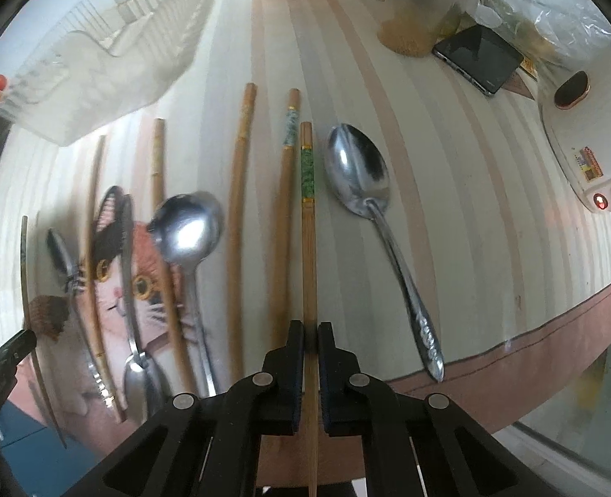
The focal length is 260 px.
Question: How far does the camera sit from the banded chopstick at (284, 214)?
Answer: I'd estimate 13.1 cm.

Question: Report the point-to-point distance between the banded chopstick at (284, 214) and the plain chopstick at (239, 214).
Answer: About 2.4 cm, straight-line.

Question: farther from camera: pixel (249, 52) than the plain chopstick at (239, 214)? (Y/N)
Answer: Y

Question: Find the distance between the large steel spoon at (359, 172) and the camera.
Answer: Maybe 12.8 cm.

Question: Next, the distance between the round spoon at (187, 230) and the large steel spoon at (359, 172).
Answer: ~9.5 cm

